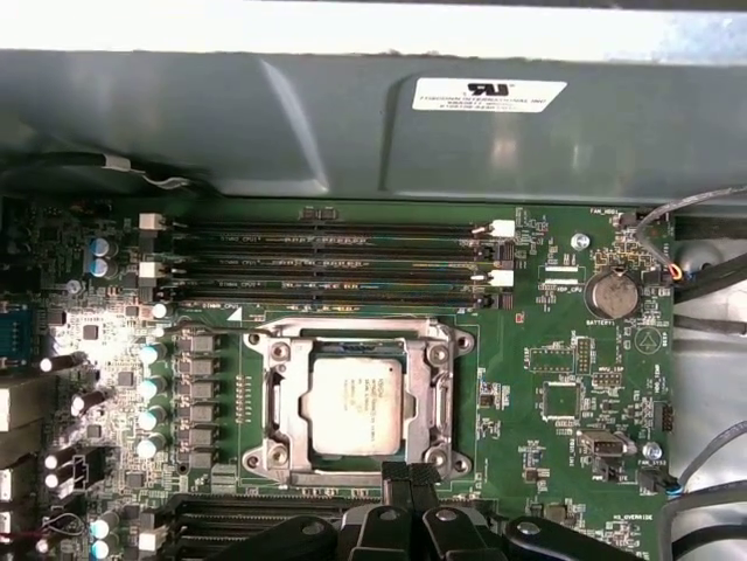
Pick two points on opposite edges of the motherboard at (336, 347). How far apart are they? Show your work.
Real span ≈ 14.0 cm
Edges: (336, 201), (336, 518)
Apparent span = 518 − 201 = 317 px
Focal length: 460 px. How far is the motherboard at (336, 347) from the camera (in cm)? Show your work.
Depth = focal length × real span / apparent span = 460 × 14.0 / 317 = 20.3 cm
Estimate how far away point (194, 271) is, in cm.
20.6
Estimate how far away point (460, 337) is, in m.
0.207
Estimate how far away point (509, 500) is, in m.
0.209
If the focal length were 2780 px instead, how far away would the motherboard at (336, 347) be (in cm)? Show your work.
Depth = focal length × real span / apparent span = 2780 × 14.0 / 317 = 122.8 cm
